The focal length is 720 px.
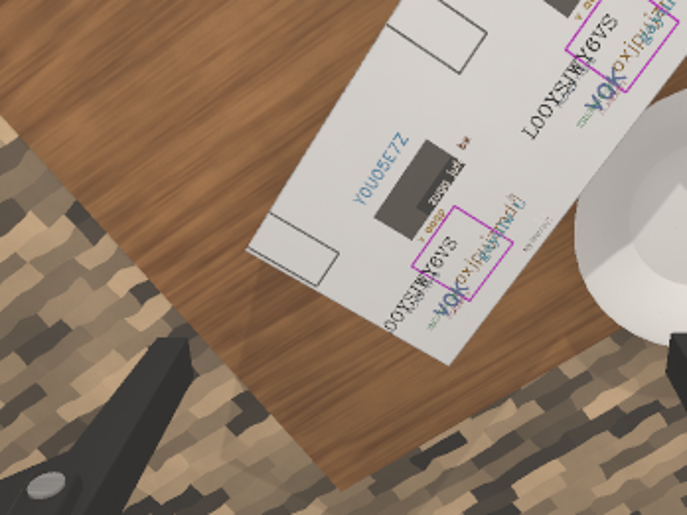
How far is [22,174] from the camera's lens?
1.332 ft

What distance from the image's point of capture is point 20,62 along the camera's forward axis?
1.250 feet

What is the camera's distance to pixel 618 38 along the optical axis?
0.28 m

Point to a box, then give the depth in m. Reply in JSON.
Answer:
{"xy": [526, 46], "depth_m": 0.289}

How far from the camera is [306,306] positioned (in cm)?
42.0

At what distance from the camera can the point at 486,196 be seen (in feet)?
1.04

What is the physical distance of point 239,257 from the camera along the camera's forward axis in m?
0.41

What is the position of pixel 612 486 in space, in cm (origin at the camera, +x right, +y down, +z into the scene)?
(17.4, 14.8, 45.1)

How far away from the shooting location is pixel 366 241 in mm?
331

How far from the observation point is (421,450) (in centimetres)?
45.3
